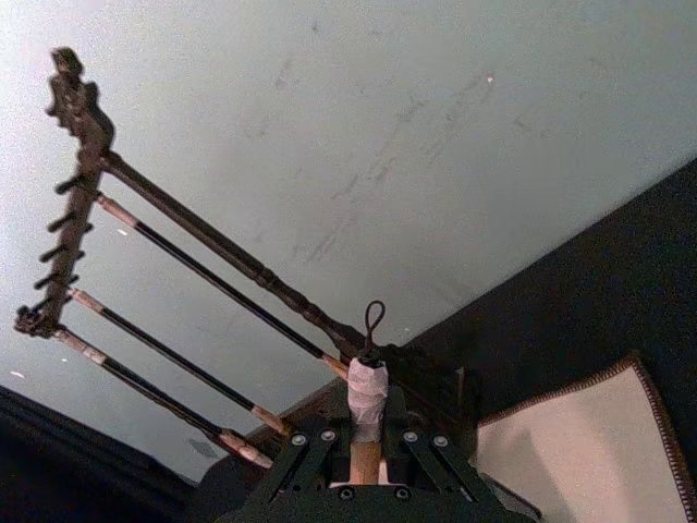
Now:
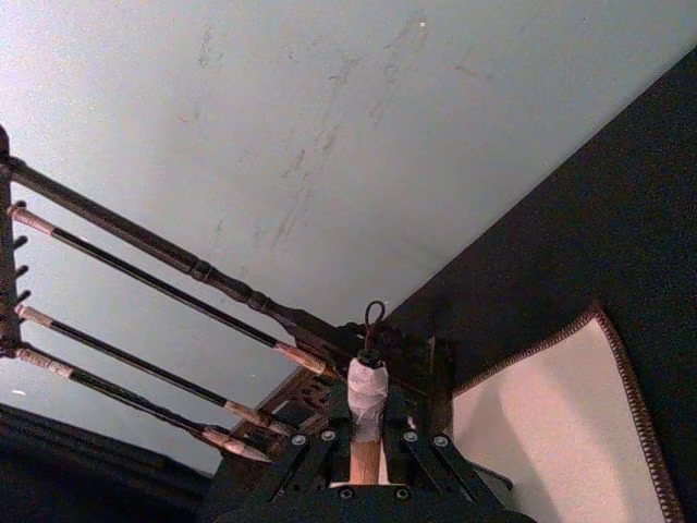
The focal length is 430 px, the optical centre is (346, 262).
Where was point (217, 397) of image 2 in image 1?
[245, 400]
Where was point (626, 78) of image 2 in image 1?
[669, 151]
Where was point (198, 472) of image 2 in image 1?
[182, 478]
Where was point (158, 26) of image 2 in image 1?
[244, 49]
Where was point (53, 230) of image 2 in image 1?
[137, 223]
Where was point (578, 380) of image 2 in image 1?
[612, 423]
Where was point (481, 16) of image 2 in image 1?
[545, 80]
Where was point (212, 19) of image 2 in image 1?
[297, 49]
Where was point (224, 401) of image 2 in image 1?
[252, 405]
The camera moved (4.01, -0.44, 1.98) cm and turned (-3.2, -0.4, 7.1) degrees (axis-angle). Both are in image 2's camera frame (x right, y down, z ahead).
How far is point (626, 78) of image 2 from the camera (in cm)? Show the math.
Match in image 1: (669, 151)
Lens distortion: small
Without the rotation = (669, 151) rotated by (3.2, 0.4, -7.1) degrees = (662, 84)
Shift in x = 662 − 626 = 36 px
Pixels from centre = 662 − 346 = 316 px
Depth = (focal length × move right − pixels from centre × move ahead) ÷ shift = (430 × 4.01 − 316 × 1.98) ÷ 36 = (1724.3 − 625.68) ÷ 36 = 1098.62 ÷ 36 = 30.5 cm
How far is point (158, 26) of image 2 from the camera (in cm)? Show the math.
Match in image 1: (244, 49)
Lens distortion: small
Without the rotation = (244, 49) rotated by (3.2, 0.4, -7.1) degrees = (217, 33)
Shift in x = 217 − 158 = 59 px
Pixels from centre = 217 − 346 = -129 px
Depth = (focal length × move right − pixels from centre × move ahead) ÷ shift = (430 × 4.01 − (-129) × 1.98) ÷ 59 = (1724.3 − (-255.42)) ÷ 59 = 1979.72 ÷ 59 = 33.6 cm
